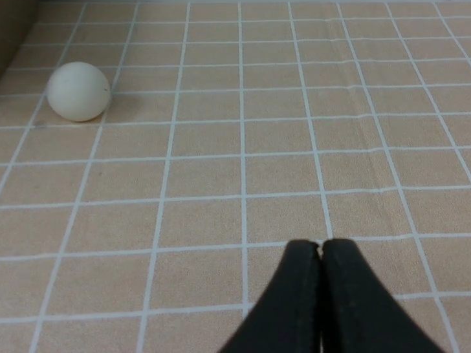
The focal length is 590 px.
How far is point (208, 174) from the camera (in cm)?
37.0
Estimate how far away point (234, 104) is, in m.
0.432
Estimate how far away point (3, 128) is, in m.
0.405
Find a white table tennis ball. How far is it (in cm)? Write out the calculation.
Position in the image: (77, 85)
Opposite edges: (78, 62), (78, 121)
Apparent size = 121 - 62 = 59 px
Actual size ≈ 4.0 cm
Distance = focal length · actual size / apparent size = 590 · 4.0 / 59 = 40.0 cm
